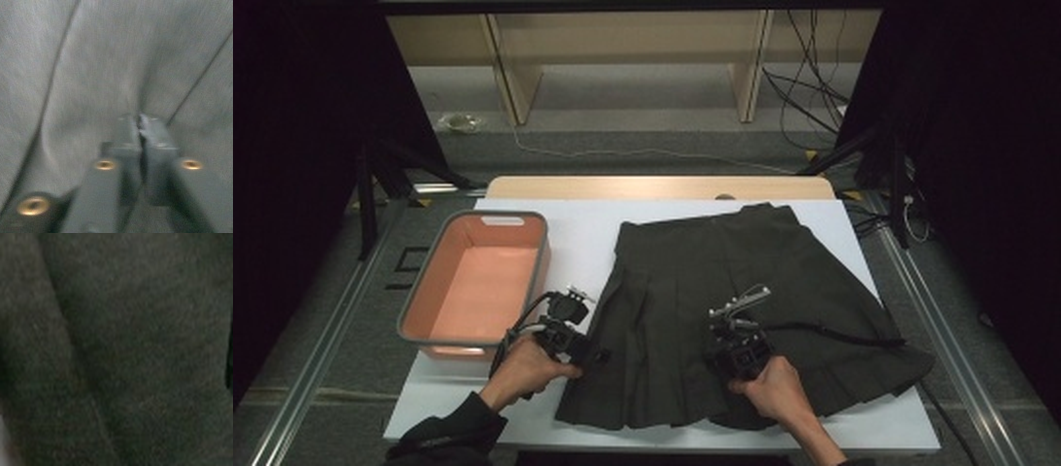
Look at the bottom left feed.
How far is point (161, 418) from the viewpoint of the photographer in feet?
0.375

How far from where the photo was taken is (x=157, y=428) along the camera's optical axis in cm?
11.4

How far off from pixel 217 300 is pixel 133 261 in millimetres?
25

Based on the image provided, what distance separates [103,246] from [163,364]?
0.032 m

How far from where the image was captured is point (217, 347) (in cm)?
12.0

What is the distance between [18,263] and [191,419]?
56 mm

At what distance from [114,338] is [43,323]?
21 millimetres

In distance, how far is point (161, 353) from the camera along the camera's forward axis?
114 millimetres

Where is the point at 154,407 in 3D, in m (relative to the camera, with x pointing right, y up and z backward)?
(0.009, -0.013, -0.114)

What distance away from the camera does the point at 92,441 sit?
9.9 centimetres

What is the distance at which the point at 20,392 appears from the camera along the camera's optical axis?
0.096 meters

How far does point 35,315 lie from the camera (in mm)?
95

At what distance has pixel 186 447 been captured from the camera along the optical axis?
0.382 ft

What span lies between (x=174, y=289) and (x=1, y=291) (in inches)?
1.72

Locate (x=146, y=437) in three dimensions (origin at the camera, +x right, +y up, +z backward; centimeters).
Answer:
(0.7, -2.0, -11.4)

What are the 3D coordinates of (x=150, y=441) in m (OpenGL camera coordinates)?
(0.008, -0.021, -0.114)

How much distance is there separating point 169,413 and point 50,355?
0.035 metres

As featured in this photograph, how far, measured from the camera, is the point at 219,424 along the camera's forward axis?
118 mm
